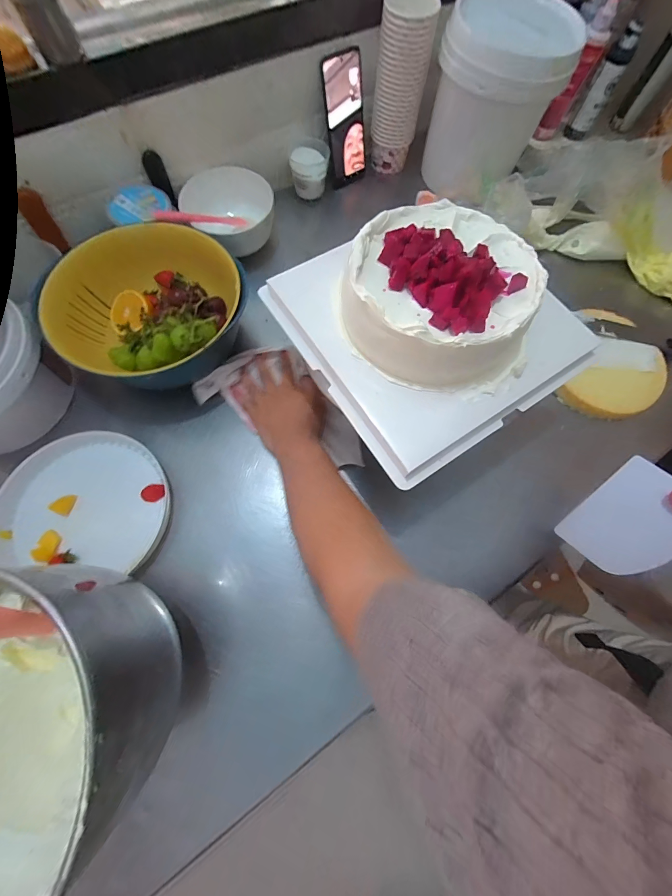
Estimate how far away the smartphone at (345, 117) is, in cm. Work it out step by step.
Opposite edges: (339, 52), (348, 184)
Actual size across the view ≈ 23.9 cm
Size in pixels = √((348 − 339)² + (184 − 52)²) = 132 px
Focal length ≈ 310 px
Distance = focal length × actual size / size in pixels = 310 × 23.9 / 132 = 56.1 cm
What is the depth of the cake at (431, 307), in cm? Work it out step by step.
Opposite edges: (340, 294), (545, 294)
Actual size across the view ≈ 20.6 cm
Size in pixels = 545 − 340 = 205 px
Distance = focal length × actual size / size in pixels = 310 × 20.6 / 205 = 31.2 cm
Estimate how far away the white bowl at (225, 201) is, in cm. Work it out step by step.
Opposite edges: (178, 209), (274, 209)
Actual size across the view ≈ 16.2 cm
Size in pixels = 274 − 178 = 96 px
Distance = focal length × actual size / size in pixels = 310 × 16.2 / 96 = 52.3 cm
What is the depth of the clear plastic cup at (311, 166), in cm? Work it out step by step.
Opposite edges: (311, 138), (305, 201)
Actual size across the view ≈ 11.7 cm
Size in pixels = √((311 − 305)² + (201 − 138)²) = 63 px
Distance = focal length × actual size / size in pixels = 310 × 11.7 / 63 = 57.6 cm
